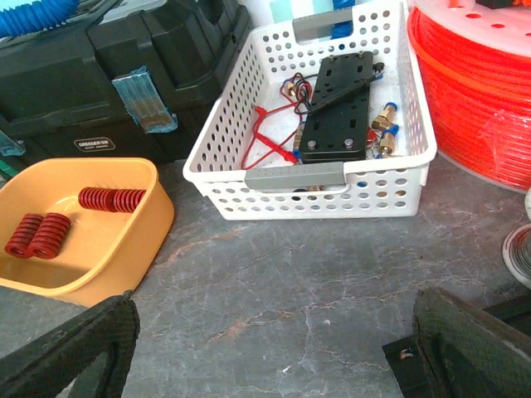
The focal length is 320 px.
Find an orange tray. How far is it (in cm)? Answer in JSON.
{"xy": [93, 248], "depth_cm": 37.8}
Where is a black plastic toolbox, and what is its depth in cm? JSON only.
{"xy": [63, 109], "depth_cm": 38.0}
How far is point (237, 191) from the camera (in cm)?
29.3
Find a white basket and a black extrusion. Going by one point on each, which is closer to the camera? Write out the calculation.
White basket: pixel (380, 186), depth ~ 25.6 cm
Black extrusion: pixel (343, 120), depth ~ 35.1 cm
Compare the depths: 25.6 < 35.1
Closer to the camera: white basket
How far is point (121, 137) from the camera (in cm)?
40.3
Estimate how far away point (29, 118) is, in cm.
39.8
